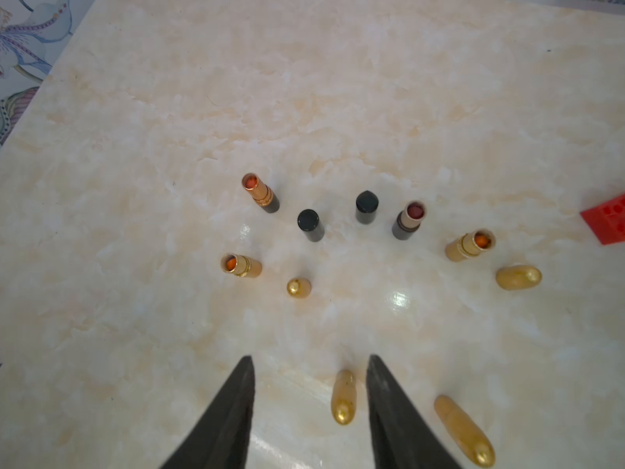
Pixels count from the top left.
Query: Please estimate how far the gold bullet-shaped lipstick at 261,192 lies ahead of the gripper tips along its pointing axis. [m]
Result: Around 0.177 m
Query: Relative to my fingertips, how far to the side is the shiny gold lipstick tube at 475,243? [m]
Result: 0.132 m to the right
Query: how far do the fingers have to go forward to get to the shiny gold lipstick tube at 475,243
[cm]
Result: Around 12.1 cm
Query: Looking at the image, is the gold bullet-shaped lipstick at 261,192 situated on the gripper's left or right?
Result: Left
